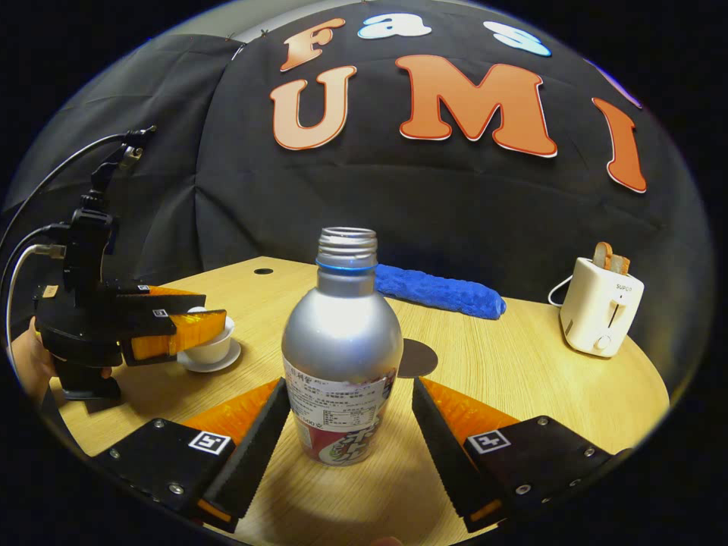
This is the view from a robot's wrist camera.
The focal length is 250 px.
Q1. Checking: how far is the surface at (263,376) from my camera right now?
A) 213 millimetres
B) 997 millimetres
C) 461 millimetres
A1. A) 213 millimetres

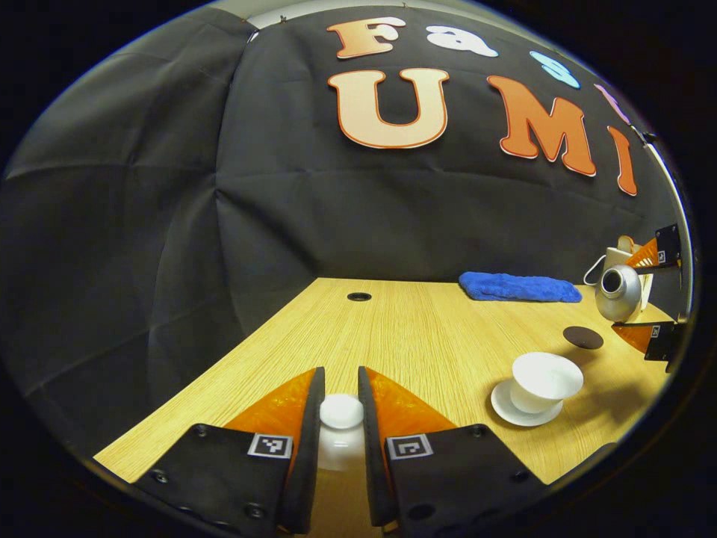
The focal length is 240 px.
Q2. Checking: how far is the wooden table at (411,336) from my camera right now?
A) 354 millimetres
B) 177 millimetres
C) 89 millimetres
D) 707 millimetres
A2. A) 354 millimetres

